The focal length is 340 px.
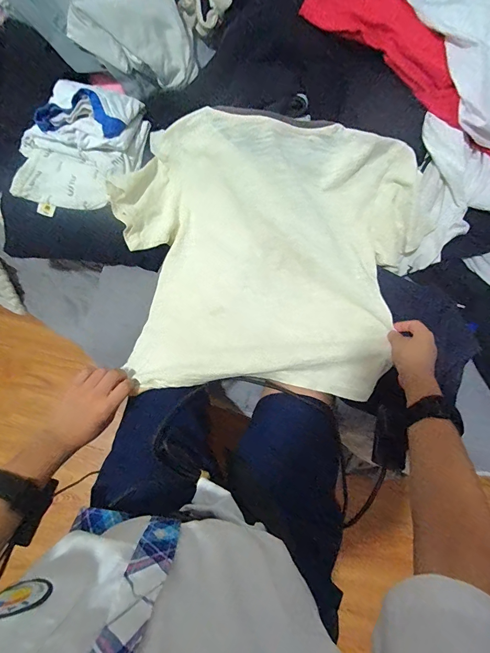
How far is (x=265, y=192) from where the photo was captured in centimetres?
47.8

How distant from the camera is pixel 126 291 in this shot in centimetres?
56.8

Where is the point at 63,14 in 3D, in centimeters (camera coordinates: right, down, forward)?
(-26.9, -46.2, 50.6)

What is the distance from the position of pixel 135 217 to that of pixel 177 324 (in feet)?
0.562

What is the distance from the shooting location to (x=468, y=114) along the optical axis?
45.3 cm

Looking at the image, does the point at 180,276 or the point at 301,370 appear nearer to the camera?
the point at 301,370

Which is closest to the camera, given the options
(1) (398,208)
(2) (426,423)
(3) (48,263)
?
(2) (426,423)

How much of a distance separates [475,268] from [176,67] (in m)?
0.595

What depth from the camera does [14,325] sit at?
3.121 ft

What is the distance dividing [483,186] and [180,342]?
1.625 ft

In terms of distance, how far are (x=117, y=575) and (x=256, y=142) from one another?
488 millimetres

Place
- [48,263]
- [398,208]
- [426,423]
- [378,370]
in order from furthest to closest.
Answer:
[48,263] → [398,208] → [378,370] → [426,423]

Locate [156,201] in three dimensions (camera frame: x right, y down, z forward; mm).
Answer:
(-141, -201, 546)

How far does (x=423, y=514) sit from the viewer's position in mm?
283

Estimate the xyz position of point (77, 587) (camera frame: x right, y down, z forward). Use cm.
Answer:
(-10.8, 16.9, 22.1)

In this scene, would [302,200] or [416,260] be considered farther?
[416,260]

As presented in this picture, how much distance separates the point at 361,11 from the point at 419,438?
565 millimetres

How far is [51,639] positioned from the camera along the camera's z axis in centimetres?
17.8

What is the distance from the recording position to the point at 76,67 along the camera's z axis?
0.537 meters

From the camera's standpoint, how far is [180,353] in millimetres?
481

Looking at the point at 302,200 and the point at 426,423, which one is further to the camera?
the point at 302,200

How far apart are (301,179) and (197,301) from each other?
230 mm

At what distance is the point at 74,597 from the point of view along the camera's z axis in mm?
212
